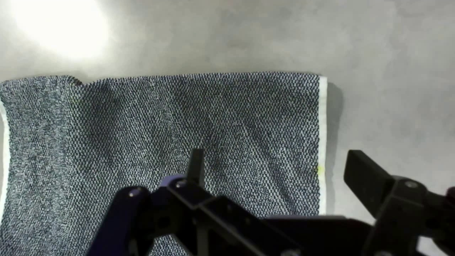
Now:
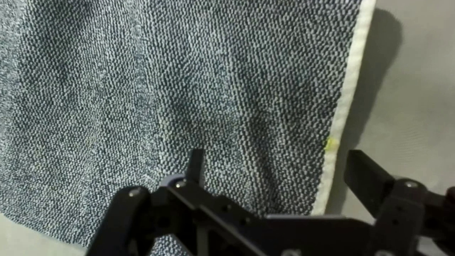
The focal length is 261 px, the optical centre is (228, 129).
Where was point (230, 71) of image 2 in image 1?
[247, 136]
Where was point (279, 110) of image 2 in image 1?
[285, 155]
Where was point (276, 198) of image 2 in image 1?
[295, 212]
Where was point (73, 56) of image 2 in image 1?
[113, 142]
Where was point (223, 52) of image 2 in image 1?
[238, 123]
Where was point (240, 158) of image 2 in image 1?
[267, 192]
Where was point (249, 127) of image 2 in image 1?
[268, 171]
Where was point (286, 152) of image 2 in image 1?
[295, 181]
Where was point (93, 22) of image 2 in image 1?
[124, 113]
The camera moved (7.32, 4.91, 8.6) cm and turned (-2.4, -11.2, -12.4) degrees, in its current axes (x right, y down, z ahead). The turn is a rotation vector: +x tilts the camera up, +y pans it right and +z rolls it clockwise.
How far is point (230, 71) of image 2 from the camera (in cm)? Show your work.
Match in image 1: (247, 136)
Lens distortion: small
Without the rotation = (247, 136) rotated by (2.4, 11.2, 12.4) degrees = (298, 135)
Disparity in x = 298 − 230 = 68 px
Pixels from centre = 298 − 228 = 70 px
Depth = (focal length × move right − pixels from centre × move ahead) / disparity = (261 × 7.32 − 70 × 8.6) / 68 = (1910.52 − 602) / 68 = 1308.52 / 68 = 19.2 cm
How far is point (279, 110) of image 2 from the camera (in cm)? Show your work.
Match in image 1: (285, 155)
Lens distortion: small
Without the rotation = (285, 155) rotated by (2.4, 11.2, 12.4) degrees = (334, 163)
Disparity in x = 334 − 279 = 55 px
Pixels from centre = 334 − 228 = 106 px
Depth = (focal length × move right − pixels from centre × move ahead) / disparity = (261 × 7.32 − 106 × 8.6) / 55 = (1910.52 − 911.6) / 55 = 998.92 / 55 = 18.2 cm
